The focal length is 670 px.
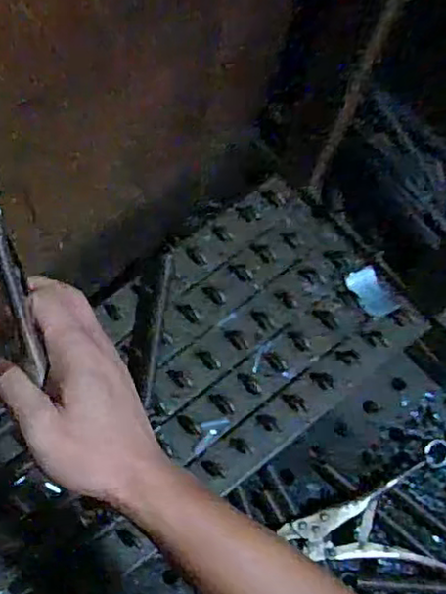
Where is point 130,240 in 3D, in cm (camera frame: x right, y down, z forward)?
(-11.6, -6.7, 85.5)

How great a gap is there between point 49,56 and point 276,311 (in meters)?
0.388

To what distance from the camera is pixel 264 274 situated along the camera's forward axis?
0.900m

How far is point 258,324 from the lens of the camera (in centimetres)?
87.2

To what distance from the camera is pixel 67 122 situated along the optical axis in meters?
0.783

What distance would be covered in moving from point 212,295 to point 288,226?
0.137 m

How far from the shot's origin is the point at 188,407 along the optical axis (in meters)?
0.803

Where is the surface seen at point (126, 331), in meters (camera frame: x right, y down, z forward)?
(-0.121, 0.043, 0.844)

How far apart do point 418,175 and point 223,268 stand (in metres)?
0.254

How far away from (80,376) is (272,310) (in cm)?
52.9

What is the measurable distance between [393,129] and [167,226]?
0.289 metres

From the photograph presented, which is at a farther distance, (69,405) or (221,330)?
(221,330)

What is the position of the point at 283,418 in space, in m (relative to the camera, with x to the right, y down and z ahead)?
(0.073, 0.149, 0.827)

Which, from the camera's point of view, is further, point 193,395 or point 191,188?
point 191,188

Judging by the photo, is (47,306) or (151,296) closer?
(47,306)

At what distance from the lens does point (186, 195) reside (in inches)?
35.25

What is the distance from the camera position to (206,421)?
796mm

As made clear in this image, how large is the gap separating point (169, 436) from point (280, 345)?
0.186 meters

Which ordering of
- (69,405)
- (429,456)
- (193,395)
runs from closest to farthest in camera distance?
(69,405), (193,395), (429,456)

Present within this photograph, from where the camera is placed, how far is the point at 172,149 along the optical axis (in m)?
0.876

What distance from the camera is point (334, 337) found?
873mm

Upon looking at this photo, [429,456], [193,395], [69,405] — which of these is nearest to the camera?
[69,405]

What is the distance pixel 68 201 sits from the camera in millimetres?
799
